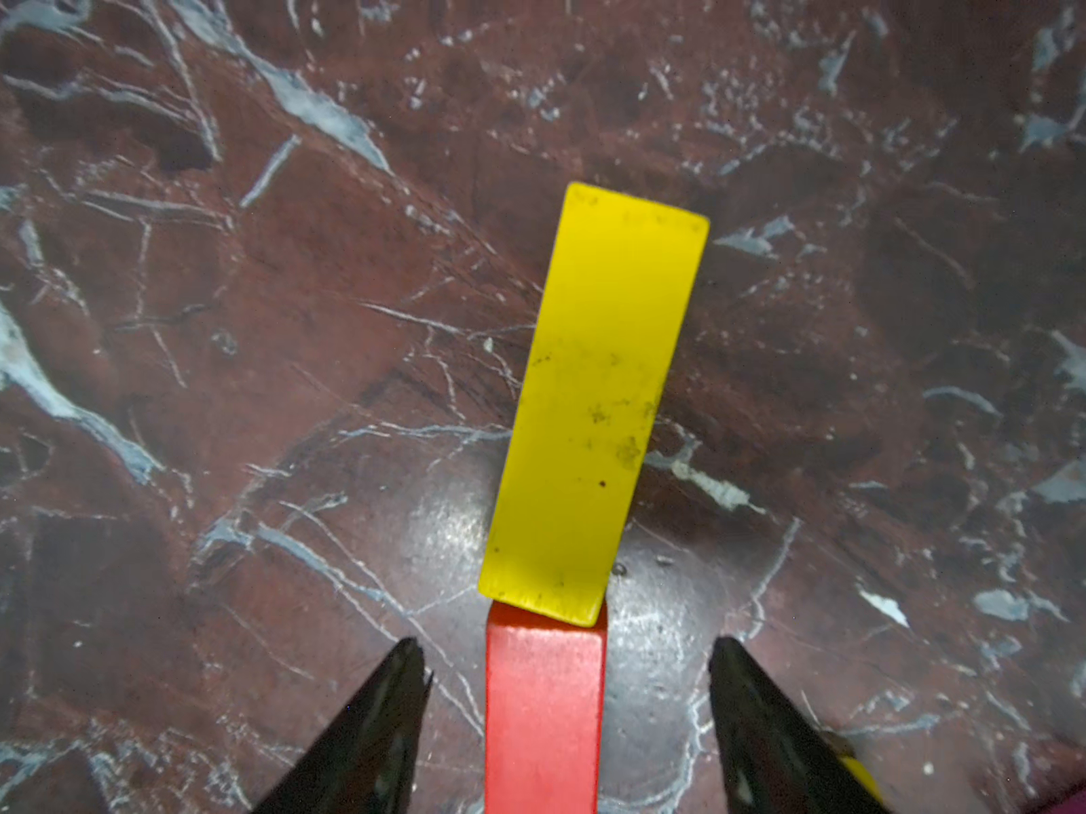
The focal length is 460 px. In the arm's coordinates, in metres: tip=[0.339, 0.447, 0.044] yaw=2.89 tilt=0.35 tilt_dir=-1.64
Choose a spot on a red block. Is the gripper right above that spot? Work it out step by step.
Red block: at (543, 711)
Where the gripper would land: (571, 620)
Offset right in the picture ≈ -0.006 m
Offset up in the picture ≈ -0.023 m
Picture right, in the arm's axes = (cos(yaw), sin(yaw)) = (cos(2.89), sin(2.89)) = (-0.969, 0.249)
Picture up, in the arm's axes = (-sin(yaw), cos(yaw)) = (-0.249, -0.969)
Move = offset right · picture right + offset up · picture up = -0.006 · (-0.969, 0.249) + (-0.023) · (-0.249, -0.969) = (0.012, 0.021) m
Goal = tip + move = (0.339, 0.447) + (0.012, 0.021) = (0.351, 0.468) m
Length of the move = √(0.012² + 0.021²) = 0.024 m
Lined up (within 0.02 m)? 0.024 ≥ 0.02, so no
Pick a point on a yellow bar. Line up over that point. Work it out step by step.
Yellow bar: at (594, 402)
Where the gripper would land: (571, 620)
Offset right in the picture ≈ 0.005 m
Offset up in the picture ≈ 0.049 m
Picture right, in the arm's axes = (cos(yaw), sin(yaw)) = (cos(2.89), sin(2.89)) = (-0.969, 0.249)
Picture up, in the arm's axes = (-sin(yaw), cos(yaw)) = (-0.249, -0.969)
Move = offset right · picture right + offset up · picture up = 0.005 · (-0.969, 0.249) + 0.049 · (-0.249, -0.969) = (-0.017, -0.046) m
Goal = tip + move = (0.339, 0.447) + (-0.017, -0.046) = (0.322, 0.401) m
Length of the move = √((-0.017)² + (-0.046)²) = 0.049 m
Already lined up (within 0.02 m)? 0.049 ≥ 0.02, so no
